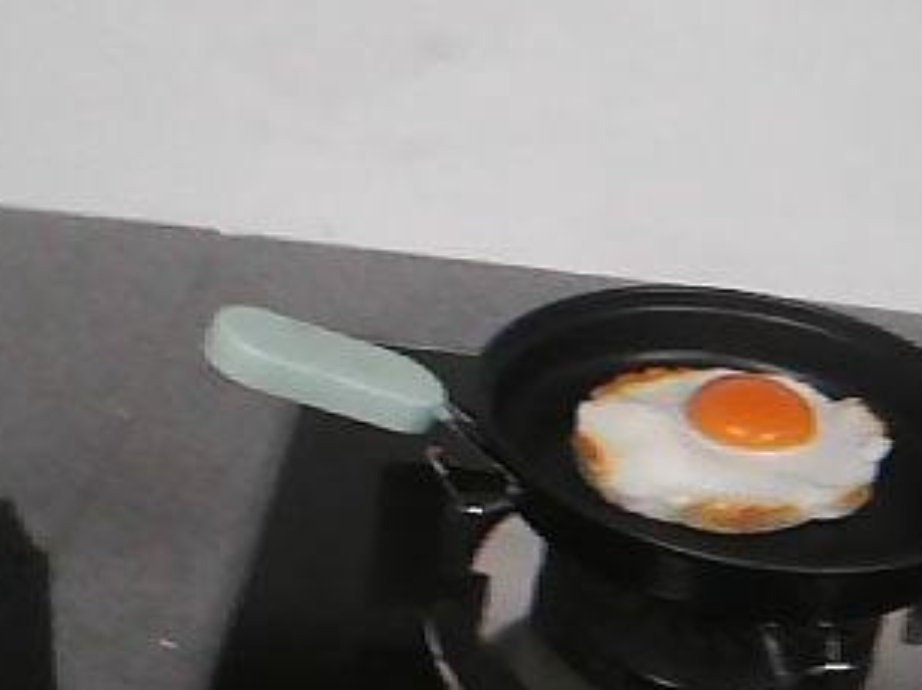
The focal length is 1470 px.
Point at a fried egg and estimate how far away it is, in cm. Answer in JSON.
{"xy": [715, 450], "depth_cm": 44.8}
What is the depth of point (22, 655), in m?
0.091
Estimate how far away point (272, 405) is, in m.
0.576
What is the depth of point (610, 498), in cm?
42.7
